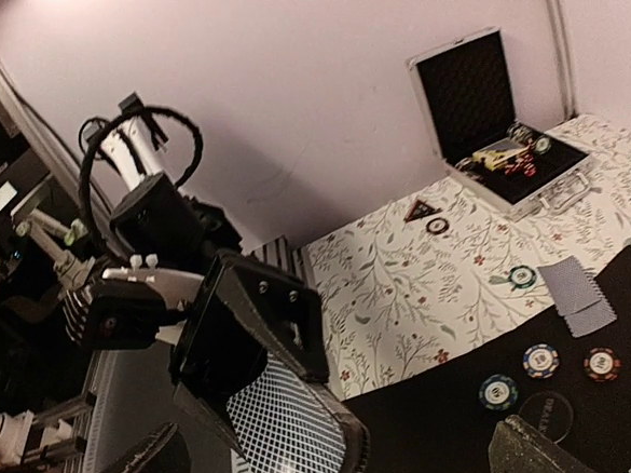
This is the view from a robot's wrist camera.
[request] The poker chip at (540, 359) is on the left or the right of the end effector?
[reply] right
[request] Determine if the end effector, advanced 27 cm along its pointing direction, would still be short of the poker chip at (540, 359). (Y/N)
[reply] N
